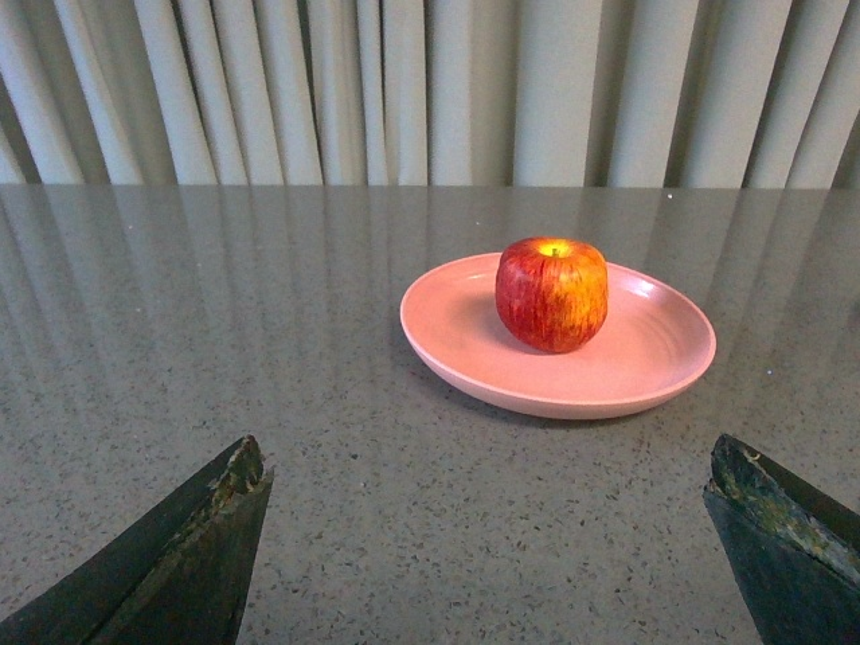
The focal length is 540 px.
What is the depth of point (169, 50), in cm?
62.0
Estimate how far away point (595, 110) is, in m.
0.691
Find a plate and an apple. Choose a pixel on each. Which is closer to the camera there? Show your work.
Plate: at (652, 348), depth ≈ 34.2 cm
Apple: at (551, 278), depth ≈ 30.4 cm
Compare the depths: 30.4 < 34.2
Closer to the camera: apple
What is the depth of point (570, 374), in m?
0.324
